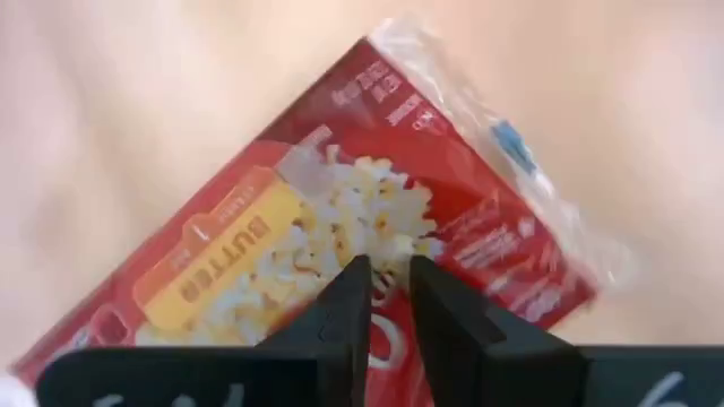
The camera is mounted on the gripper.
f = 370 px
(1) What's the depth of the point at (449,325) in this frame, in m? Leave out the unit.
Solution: 0.072
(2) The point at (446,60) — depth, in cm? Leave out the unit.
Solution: 11.2
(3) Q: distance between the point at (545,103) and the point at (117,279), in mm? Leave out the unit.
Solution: 147
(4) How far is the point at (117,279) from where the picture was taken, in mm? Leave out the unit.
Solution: 120
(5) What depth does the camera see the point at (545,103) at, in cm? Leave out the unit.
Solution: 10.9
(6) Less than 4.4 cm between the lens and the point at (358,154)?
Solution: No.
